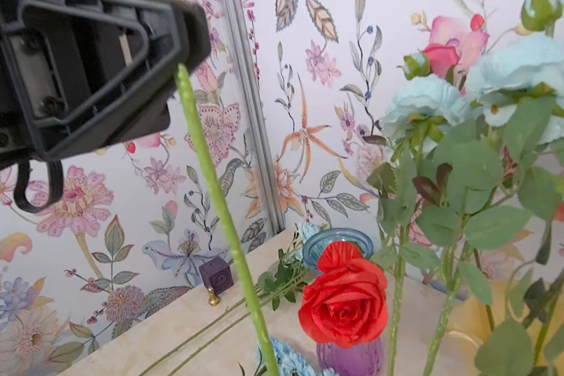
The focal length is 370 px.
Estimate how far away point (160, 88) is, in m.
0.132
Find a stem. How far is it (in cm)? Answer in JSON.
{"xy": [405, 230], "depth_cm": 31.0}
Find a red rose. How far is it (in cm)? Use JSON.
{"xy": [346, 303], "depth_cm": 31.1}
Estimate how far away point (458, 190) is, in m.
0.276
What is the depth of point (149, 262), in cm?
89.1
